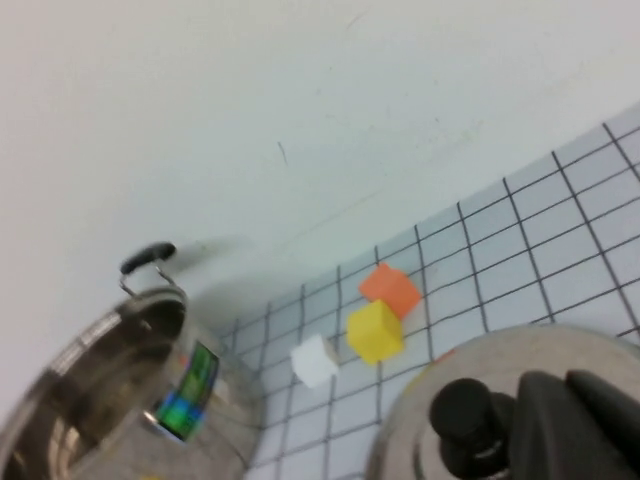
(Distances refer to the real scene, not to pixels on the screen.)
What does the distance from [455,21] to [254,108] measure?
0.195 m

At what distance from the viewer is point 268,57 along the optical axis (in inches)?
21.56

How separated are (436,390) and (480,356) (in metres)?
0.039

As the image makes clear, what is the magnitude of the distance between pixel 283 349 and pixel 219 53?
295 millimetres

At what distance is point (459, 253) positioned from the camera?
564mm

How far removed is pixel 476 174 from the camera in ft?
1.985

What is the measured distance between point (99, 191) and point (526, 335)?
45.0 cm

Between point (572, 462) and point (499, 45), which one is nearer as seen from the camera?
point (572, 462)

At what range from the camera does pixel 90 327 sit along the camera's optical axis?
0.638 metres

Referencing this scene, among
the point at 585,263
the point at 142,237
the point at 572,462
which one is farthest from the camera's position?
the point at 142,237

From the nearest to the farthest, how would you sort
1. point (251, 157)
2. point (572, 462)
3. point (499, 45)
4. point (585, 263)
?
point (572, 462)
point (585, 263)
point (499, 45)
point (251, 157)

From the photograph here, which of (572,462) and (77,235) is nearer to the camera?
(572,462)

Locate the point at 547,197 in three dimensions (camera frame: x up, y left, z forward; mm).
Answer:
(50, -206, 547)

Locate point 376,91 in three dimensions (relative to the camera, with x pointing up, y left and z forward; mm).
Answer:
(149, -54, 561)

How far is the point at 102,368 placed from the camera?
25.15 inches

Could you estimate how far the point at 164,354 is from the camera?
637 millimetres

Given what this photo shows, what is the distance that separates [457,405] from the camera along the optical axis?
1.098ft

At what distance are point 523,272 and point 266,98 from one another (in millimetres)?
279

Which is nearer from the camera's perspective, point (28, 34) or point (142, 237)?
point (28, 34)

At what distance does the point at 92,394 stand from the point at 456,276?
0.388m

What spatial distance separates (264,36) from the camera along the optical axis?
53.8 cm

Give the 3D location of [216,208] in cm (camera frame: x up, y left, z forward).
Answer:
(4.7, 10.8, 64.2)

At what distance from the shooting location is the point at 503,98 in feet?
1.835
